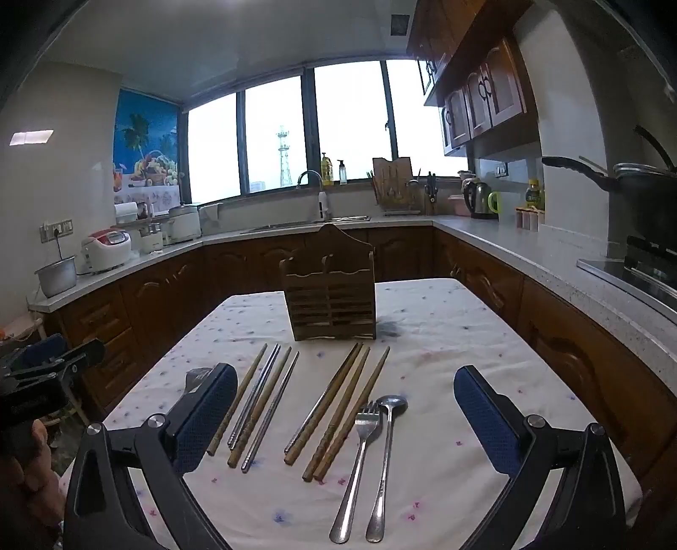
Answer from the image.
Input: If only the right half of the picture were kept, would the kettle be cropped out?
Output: no
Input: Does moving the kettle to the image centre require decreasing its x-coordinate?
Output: yes
